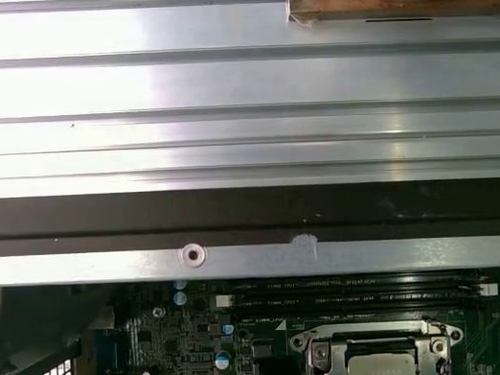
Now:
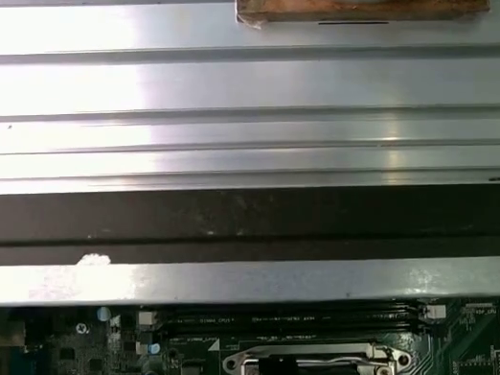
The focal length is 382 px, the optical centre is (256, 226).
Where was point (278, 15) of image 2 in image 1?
[328, 14]
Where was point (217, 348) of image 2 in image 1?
[284, 328]
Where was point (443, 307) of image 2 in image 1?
[496, 285]
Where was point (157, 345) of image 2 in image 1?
[231, 326]
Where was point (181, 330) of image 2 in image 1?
[250, 312]
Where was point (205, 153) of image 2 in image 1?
[260, 147]
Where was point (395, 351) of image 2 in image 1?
[448, 327]
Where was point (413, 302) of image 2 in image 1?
[464, 281]
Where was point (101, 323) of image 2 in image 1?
[177, 307]
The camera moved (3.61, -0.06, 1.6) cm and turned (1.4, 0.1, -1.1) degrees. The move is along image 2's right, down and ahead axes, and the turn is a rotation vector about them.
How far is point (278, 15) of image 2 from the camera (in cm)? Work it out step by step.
Match in image 1: (328, 14)
Lens distortion: small
Without the rotation = (328, 14) rotated by (-1.4, -0.1, 1.1) degrees = (330, 28)
Parallax in x = 330 − 278 = 52 px
Pixels from centre = 330 − 256 = 74 px
Depth = (focal length × move right − pixels from centre × move ahead) ÷ parallax = (382 × 3.61 − 74 × 1.6) ÷ 52 = (1379.02 − 118.4) ÷ 52 = 1260.62 ÷ 52 = 24.2 cm
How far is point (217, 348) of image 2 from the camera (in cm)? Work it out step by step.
Match in image 1: (284, 328)
Lens distortion: small
Without the rotation = (284, 328) rotated by (-1.4, -0.1, 1.1) degrees = (281, 339)
Parallax in x = 281 − 217 = 64 px
Pixels from centre = 281 − 256 = 25 px
Depth = (focal length × move right − pixels from centre × move ahead) ÷ parallax = (382 × 3.61 − 25 × 1.6) ÷ 64 = (1379.02 − 40) ÷ 64 = 1339.02 ÷ 64 = 20.9 cm
